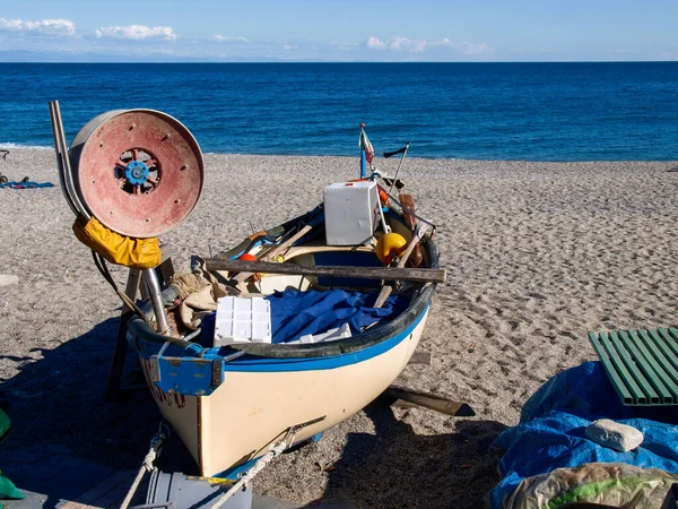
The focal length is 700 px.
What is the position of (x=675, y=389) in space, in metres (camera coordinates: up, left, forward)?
(-0.75, -1.87, 3.90)

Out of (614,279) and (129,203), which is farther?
(614,279)

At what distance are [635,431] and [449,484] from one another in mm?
1359

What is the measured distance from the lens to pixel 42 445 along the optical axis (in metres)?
5.07

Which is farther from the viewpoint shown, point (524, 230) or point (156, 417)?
point (524, 230)

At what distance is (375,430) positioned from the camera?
5258 mm

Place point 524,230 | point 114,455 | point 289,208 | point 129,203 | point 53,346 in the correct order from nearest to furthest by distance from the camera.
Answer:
point 129,203 → point 114,455 → point 53,346 → point 524,230 → point 289,208

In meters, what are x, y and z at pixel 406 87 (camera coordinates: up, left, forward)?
(16.93, -6.83, 71.25)

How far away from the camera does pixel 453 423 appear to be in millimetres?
5312

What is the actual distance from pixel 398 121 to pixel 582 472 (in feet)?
120

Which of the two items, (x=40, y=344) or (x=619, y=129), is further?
(x=619, y=129)

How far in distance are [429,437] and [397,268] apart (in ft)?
4.48

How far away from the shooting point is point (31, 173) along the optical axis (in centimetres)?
1883

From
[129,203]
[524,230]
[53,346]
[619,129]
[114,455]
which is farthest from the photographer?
[619,129]

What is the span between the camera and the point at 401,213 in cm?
811

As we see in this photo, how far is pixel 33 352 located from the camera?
6.69 m

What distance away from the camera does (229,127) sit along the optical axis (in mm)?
35781

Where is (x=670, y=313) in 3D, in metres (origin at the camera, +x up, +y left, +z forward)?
(-0.63, -3.51, 7.42)

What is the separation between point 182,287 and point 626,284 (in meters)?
5.52

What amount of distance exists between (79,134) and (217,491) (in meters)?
2.11

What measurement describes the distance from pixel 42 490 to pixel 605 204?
1169 cm

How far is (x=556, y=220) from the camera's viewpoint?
1202 centimetres

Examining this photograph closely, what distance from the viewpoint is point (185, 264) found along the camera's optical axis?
965 centimetres
